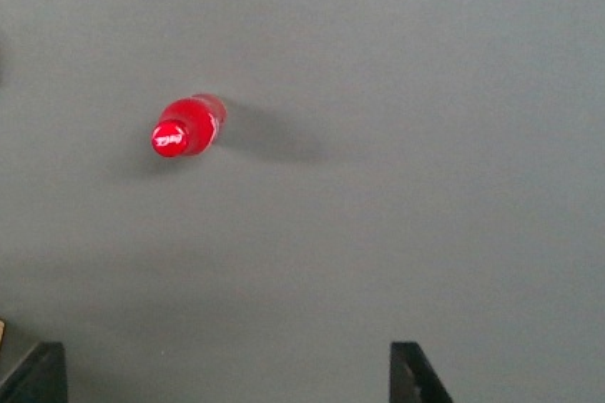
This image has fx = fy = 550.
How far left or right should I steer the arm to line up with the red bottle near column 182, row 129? left: 4.9 cm
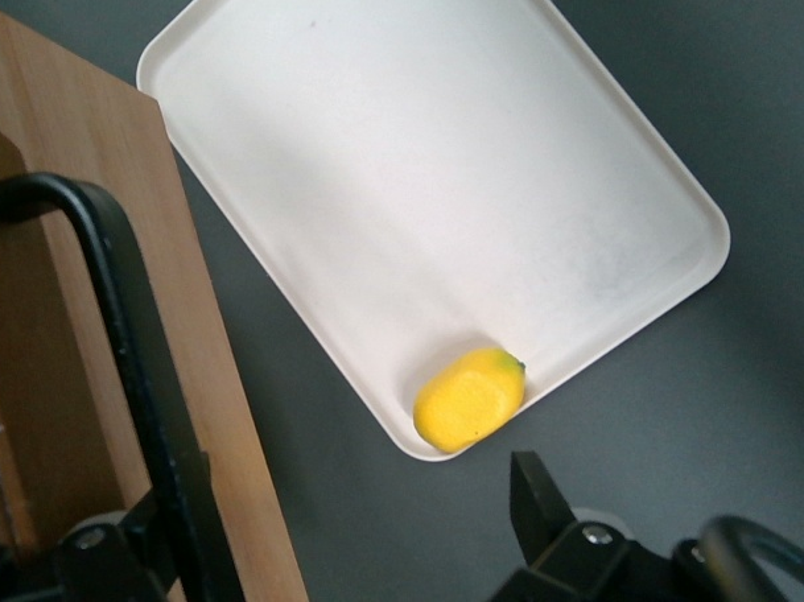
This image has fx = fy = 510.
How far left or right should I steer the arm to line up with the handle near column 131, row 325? left: 4.3 cm
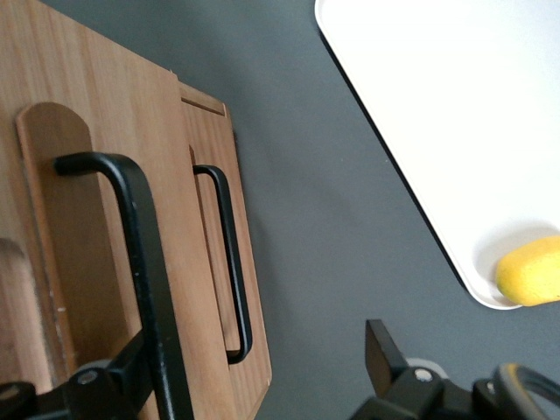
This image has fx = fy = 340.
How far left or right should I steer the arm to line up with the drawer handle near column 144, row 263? left: 3.9 cm
